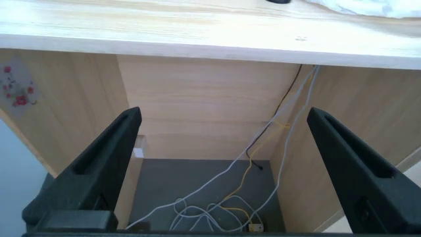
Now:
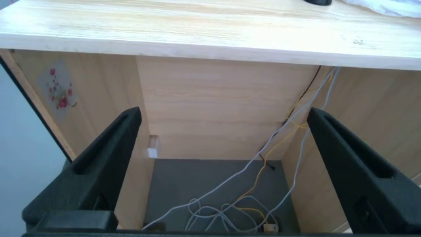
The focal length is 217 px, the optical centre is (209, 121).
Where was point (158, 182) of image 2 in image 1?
[144, 181]
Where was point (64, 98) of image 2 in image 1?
[23, 96]
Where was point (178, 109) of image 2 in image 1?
[162, 109]
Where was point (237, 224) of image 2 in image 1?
[222, 224]
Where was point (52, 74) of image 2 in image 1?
[6, 71]
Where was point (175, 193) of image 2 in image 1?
[162, 192]
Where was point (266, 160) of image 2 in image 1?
[251, 159]
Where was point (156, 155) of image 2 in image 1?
[142, 155]
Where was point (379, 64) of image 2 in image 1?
[324, 60]
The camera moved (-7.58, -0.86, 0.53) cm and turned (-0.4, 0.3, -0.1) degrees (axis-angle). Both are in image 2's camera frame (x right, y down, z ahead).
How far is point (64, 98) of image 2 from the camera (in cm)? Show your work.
Match in image 1: (23, 96)
Lens distortion: small
With the camera's turn undone = (23, 96) rotated by (0.4, -0.3, 0.1) degrees = (21, 94)
Disparity in x = 21 − 64 = -43 px
Pixels from centre = 21 − 209 = -188 px
Depth = (focal length × move right − pixels from centre × move ahead) ÷ disparity = (217 × (-7.58) − (-188) × 0.53) ÷ (-43) = (-1644.86 − (-99.64)) ÷ (-43) = -1545.22 ÷ (-43) = 35.9 cm
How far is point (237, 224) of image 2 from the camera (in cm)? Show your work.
Match in image 1: (222, 224)
Lens distortion: small
With the camera's turn undone = (222, 224) rotated by (0.4, -0.3, 0.1) degrees = (221, 222)
Disparity in x = 221 − 237 = -16 px
Pixels from centre = 221 − 209 = 12 px
Depth = (focal length × move right − pixels from centre × move ahead) ÷ disparity = (217 × (-7.58) − 12 × 0.53) ÷ (-16) = (-1644.86 − 6.36) ÷ (-16) = -1651.22 ÷ (-16) = 103.2 cm
